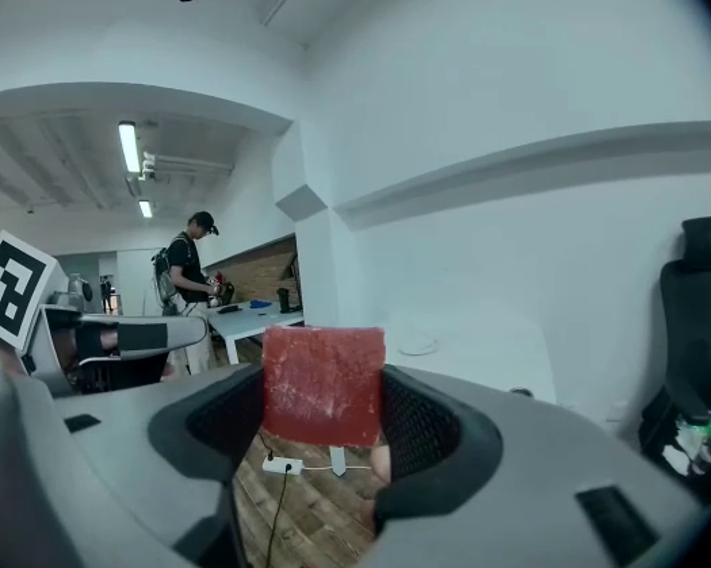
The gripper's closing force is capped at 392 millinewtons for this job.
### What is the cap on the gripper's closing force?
392 millinewtons

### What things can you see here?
I can see a gripper, a reddish block-like item, a person, tables, a black chair, a power strip and ceiling lights.

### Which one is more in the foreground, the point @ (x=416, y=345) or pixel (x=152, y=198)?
The point @ (x=416, y=345).

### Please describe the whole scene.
This is a white-walled indoor room with a wooden-look floor and bright ceiling lights. A gripper is in the foreground with a reddish item between its jaws. Further back, someone in a cap stands beside a white table, and a black chair is on the right.

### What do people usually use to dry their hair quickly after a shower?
A hair dryer

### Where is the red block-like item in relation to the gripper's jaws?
Between the two jaws

